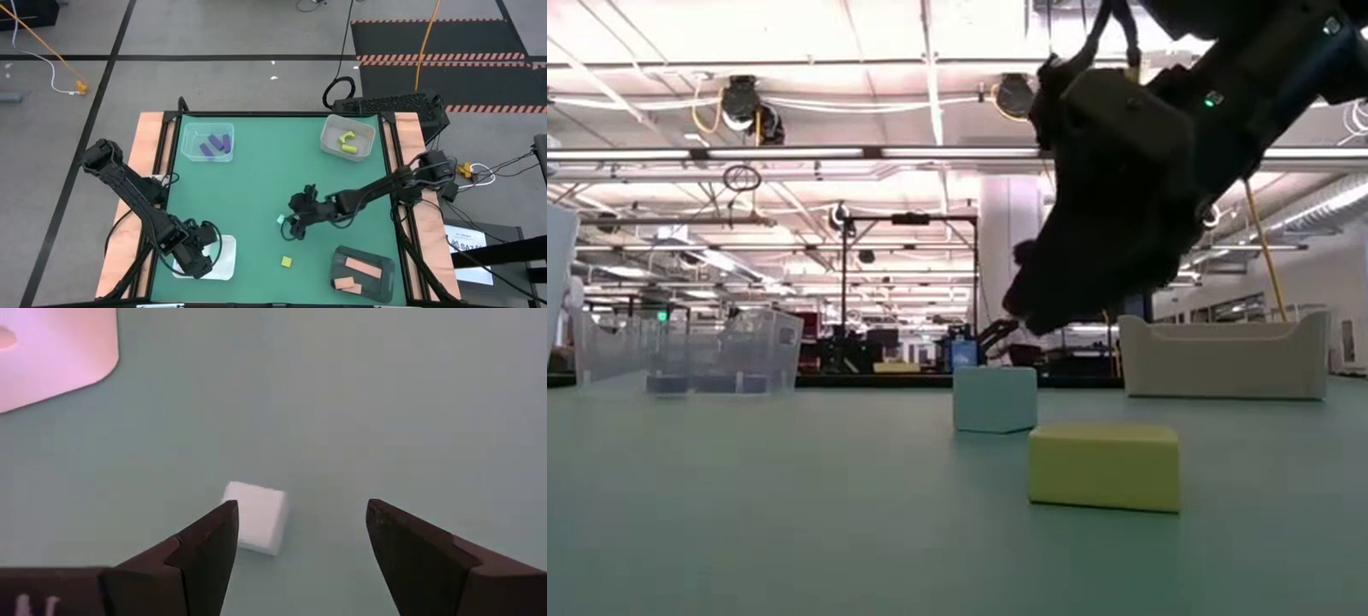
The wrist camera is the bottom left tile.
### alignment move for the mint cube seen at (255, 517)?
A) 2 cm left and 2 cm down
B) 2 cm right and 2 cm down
A

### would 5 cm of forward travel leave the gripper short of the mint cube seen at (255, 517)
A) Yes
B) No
B

